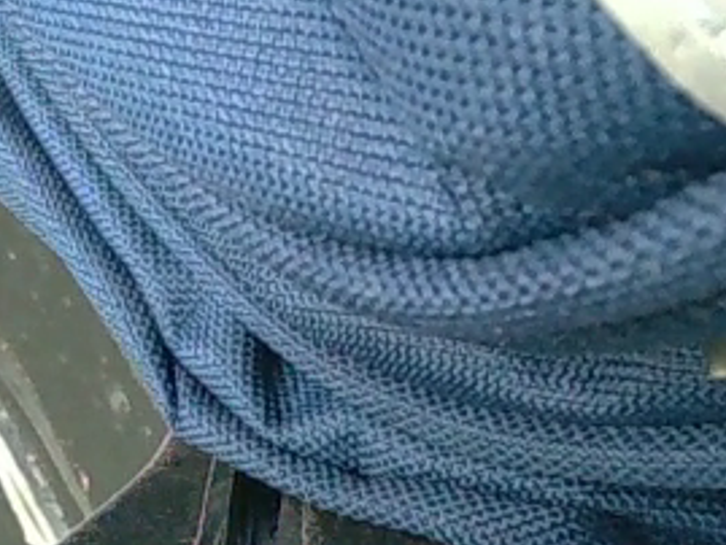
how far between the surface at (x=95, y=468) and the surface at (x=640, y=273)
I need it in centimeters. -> 21.5
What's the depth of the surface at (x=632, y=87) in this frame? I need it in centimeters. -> 6.3
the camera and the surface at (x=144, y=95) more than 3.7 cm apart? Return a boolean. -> true
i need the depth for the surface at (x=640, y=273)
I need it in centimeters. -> 6.6
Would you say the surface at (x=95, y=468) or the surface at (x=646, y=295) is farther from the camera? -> surface at (x=95, y=468)
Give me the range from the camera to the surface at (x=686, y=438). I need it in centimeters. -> 8.0
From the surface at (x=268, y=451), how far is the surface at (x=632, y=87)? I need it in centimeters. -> 5.0
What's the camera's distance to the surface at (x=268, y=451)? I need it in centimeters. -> 9.7
